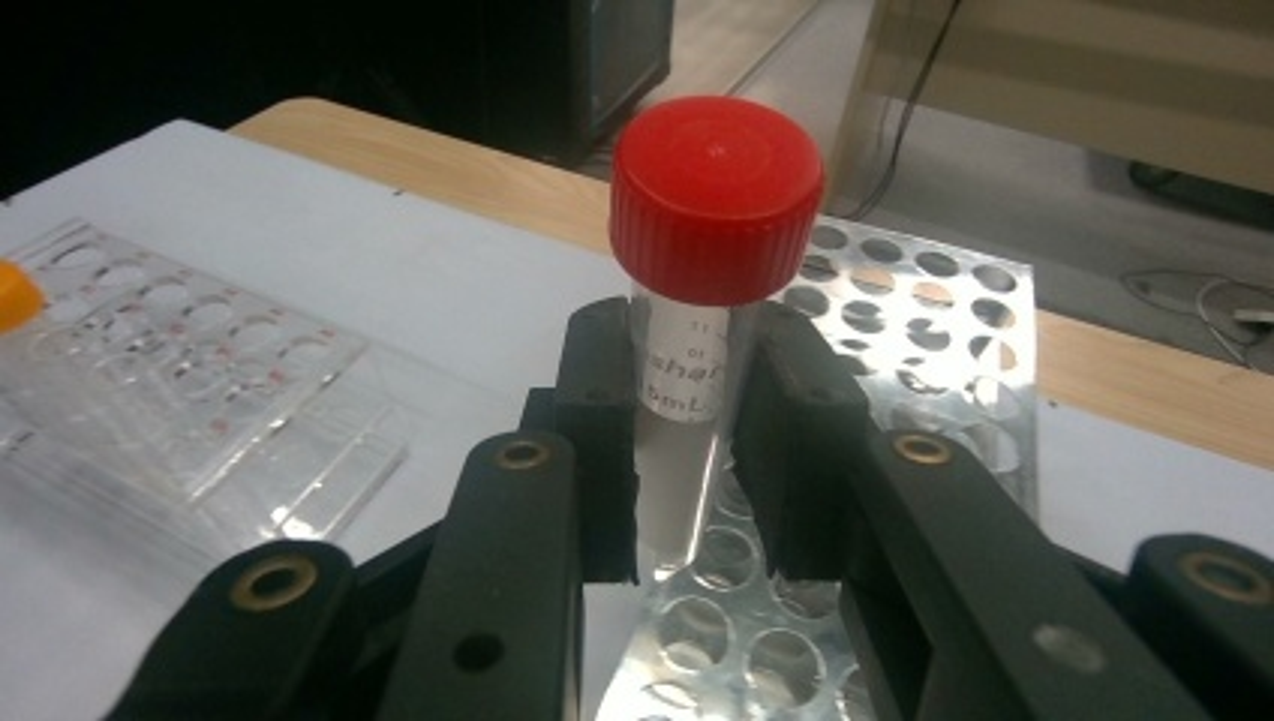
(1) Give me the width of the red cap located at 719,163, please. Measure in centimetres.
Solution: 1.8 centimetres
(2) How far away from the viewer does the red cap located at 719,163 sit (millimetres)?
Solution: 57 millimetres
